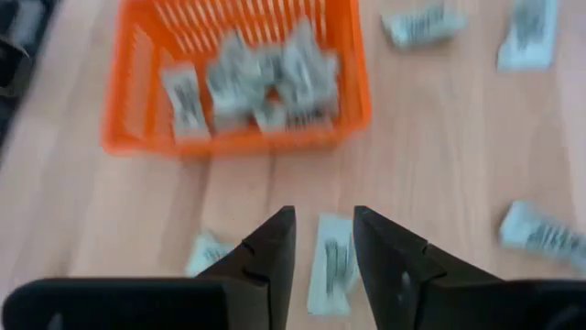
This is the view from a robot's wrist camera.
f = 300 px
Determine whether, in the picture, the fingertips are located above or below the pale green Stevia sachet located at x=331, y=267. In the picture, the fingertips are above the pale green Stevia sachet located at x=331, y=267.
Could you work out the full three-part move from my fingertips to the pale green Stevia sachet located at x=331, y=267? That's 13 mm to the right, 67 mm down and 56 mm forward.
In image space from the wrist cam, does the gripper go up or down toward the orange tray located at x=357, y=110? Up from the camera's view.
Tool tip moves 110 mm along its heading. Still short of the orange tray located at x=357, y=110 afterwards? nope
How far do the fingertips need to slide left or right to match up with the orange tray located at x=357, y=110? It's 23 mm to the right.
